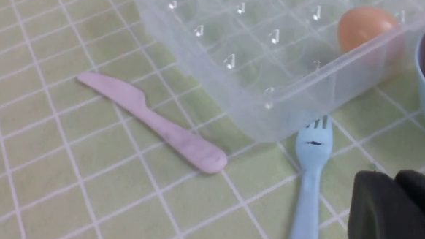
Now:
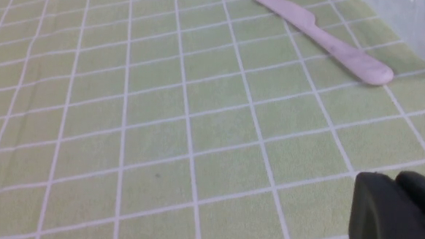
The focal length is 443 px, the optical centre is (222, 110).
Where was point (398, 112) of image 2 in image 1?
[237, 202]
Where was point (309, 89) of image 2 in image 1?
[153, 190]
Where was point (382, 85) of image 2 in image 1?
[219, 172]
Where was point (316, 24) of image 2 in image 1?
[147, 104]
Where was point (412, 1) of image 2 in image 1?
[227, 88]
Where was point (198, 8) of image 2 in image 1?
[18, 101]
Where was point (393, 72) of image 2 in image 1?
[227, 155]
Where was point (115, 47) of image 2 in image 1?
out of view
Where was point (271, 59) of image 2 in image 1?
[108, 158]
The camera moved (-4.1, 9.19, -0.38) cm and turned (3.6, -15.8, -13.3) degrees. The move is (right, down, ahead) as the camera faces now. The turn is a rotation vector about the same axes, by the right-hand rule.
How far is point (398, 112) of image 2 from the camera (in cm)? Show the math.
In image 1: (237, 202)
Lens distortion: small
Corrected for the turn = (237, 202) rotated by (-3.6, 15.8, 13.3) degrees = (337, 252)
Disparity in y = 252 - 112 = 140 px
Pixels from centre = 252 - 110 = 142 px
Depth = (focal length × move down - pixels from centre × move ahead) / disparity = (443 × 9.19 - 142 × (-0.38)) / 140 = (4071.17 - (-53.96)) / 140 = 4125.13 / 140 = 29.5 cm
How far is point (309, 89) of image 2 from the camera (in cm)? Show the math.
In image 1: (153, 190)
Lens distortion: small
Corrected for the turn = (153, 190) rotated by (-3.6, 15.8, 13.3) degrees = (255, 214)
Disparity in y = 214 - 89 = 125 px
Pixels from centre = 214 - 110 = 104 px
Depth = (focal length × move down - pixels from centre × move ahead) / disparity = (443 × 9.19 - 104 × (-0.38)) / 125 = (4071.17 - (-39.52)) / 125 = 4110.69 / 125 = 32.9 cm
